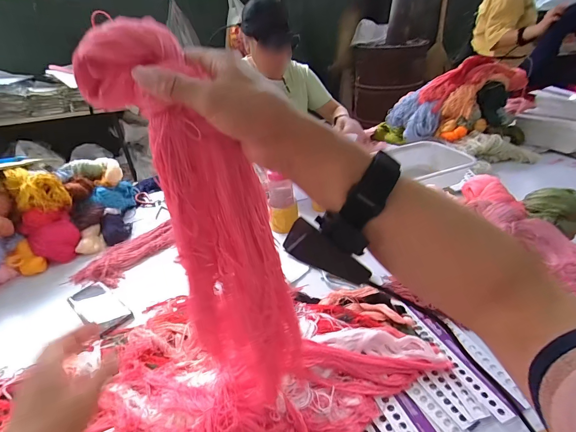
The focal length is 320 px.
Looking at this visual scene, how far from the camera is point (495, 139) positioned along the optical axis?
122.2 cm

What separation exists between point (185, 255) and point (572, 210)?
804mm

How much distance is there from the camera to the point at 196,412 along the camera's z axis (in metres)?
0.440

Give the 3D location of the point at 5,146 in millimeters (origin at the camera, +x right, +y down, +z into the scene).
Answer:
(-1943, -478, 2206)

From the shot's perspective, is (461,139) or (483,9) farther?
(483,9)

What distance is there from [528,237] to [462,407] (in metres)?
0.366

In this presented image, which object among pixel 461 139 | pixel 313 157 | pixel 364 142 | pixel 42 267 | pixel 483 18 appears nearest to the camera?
pixel 313 157

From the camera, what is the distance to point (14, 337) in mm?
648

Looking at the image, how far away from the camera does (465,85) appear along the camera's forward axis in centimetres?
125.9

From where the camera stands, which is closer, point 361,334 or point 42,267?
point 361,334

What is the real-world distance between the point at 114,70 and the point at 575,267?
2.587ft

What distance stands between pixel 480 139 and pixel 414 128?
24.3cm

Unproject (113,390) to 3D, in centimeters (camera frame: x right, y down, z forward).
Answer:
(-26.1, 26.3, 48.2)

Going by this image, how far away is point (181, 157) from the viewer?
10.95 inches

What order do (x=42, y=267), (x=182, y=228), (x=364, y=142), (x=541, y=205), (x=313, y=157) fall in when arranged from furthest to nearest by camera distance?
(x=364, y=142), (x=42, y=267), (x=541, y=205), (x=182, y=228), (x=313, y=157)

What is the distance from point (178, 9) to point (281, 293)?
272.7 cm

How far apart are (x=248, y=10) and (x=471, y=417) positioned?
131.4cm

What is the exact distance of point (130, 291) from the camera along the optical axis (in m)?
0.743

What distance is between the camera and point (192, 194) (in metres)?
0.301

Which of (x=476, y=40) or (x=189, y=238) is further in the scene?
(x=476, y=40)

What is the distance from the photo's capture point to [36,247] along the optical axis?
82.7 centimetres

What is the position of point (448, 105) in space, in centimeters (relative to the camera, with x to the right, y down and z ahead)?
(64.4, -44.5, 128.9)

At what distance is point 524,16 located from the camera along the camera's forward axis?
1.834 m
